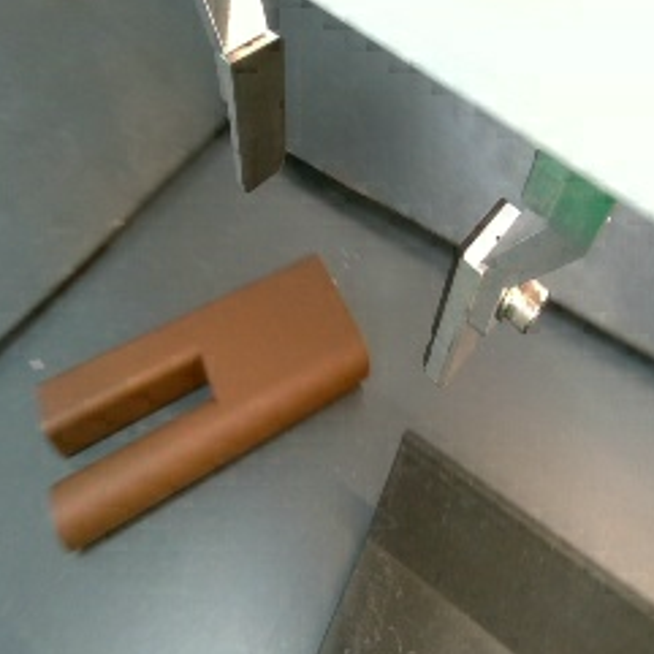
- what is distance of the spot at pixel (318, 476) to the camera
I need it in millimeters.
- About 206 millimetres.
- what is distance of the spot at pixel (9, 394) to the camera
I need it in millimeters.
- About 218 millimetres.
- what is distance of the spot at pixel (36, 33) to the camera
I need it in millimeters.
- About 240 millimetres.
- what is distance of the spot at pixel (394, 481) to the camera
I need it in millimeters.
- About 179 millimetres.
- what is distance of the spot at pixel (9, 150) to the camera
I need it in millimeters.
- About 230 millimetres.
